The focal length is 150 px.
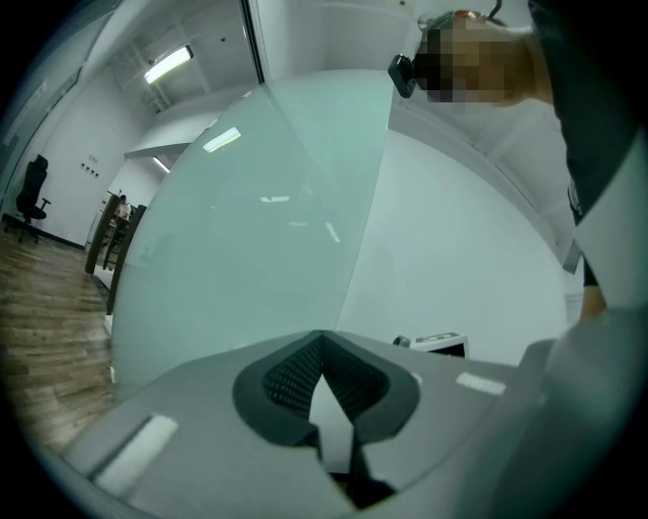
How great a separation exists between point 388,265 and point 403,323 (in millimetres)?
246

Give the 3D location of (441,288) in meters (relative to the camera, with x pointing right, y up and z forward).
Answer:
(0.523, -0.134, 0.570)

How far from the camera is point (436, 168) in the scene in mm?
726

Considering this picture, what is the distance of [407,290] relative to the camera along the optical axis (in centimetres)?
57.1

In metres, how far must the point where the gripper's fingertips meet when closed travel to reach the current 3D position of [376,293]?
0.510

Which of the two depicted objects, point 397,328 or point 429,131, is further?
point 429,131

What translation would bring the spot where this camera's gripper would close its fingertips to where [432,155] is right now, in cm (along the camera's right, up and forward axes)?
(69.9, 71.6, 64.3)

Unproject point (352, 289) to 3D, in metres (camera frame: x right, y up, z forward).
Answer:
(0.114, -0.121, 0.578)

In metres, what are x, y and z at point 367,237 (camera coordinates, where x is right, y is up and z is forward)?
(0.182, 0.085, 0.620)

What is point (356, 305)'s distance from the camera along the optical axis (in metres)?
0.567

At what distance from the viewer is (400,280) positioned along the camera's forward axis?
0.580m

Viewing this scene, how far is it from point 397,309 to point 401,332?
0.097 meters

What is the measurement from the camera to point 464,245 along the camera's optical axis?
61.4 centimetres

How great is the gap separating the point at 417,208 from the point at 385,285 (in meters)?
0.417

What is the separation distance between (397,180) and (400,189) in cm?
5.3

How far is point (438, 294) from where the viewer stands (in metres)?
0.565

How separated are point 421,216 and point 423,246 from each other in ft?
0.508

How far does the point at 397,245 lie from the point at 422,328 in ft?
1.206

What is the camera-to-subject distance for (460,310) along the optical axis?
1.802ft

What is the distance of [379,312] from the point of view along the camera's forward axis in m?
0.556

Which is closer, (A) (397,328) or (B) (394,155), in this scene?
(A) (397,328)

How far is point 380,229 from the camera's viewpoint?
62.3 cm

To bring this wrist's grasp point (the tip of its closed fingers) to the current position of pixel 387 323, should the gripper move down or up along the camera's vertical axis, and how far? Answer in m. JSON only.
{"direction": "down", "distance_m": 0.204}
